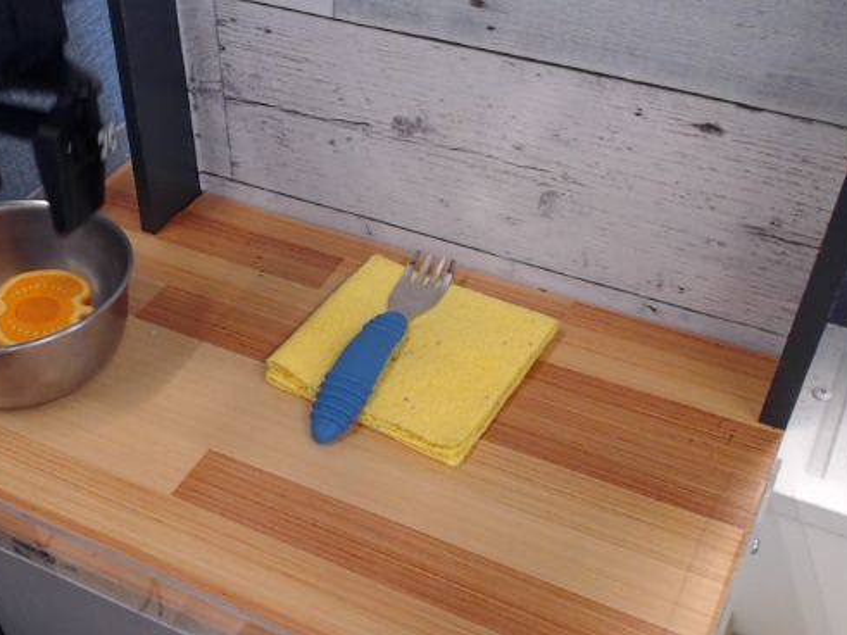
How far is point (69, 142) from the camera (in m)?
0.41
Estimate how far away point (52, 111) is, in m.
0.40
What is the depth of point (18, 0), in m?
0.40
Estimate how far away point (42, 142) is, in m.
0.41
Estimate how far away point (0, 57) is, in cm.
39.6
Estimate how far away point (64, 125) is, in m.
0.40
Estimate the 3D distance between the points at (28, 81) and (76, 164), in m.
0.04
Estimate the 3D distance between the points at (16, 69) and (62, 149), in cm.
3.6
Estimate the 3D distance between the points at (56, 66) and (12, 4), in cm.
2.6
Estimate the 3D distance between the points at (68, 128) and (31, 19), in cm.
4.5
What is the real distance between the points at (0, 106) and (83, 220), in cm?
5.5
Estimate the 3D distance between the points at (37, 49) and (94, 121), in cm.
4.0
